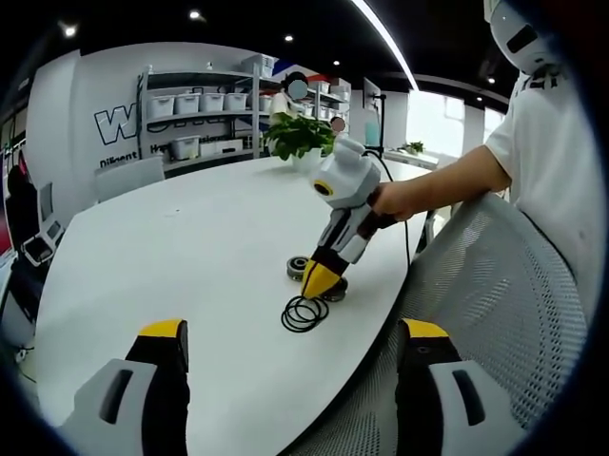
Judging by depth only, is pixel (331, 164) nearer to the viewer than pixel (147, 149)? True or false? True.
Camera distance of pixel (208, 181) in centimetres? Digits only. 83.1
Which sits in front relative to the camera, pixel (214, 132) or pixel (291, 203)? pixel (291, 203)
Would pixel (265, 276) be farther from the viewpoint than pixel (144, 208)? True or false? False.
